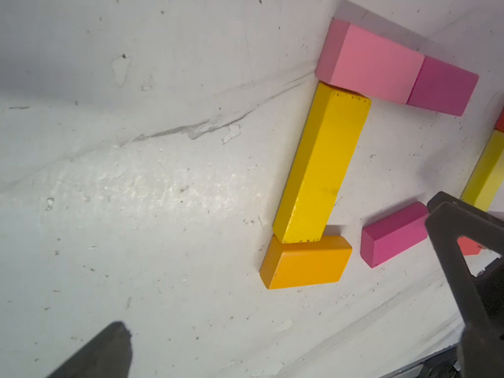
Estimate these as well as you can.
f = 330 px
1. Point to the light pink block.
x=370, y=67
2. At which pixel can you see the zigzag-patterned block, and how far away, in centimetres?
not found
3. To aim straight at the magenta block located at x=441, y=88, how far up or down in the end effector's frame should the gripper travel in centimetres? Roughly is fine. Use signs: + is up.
3
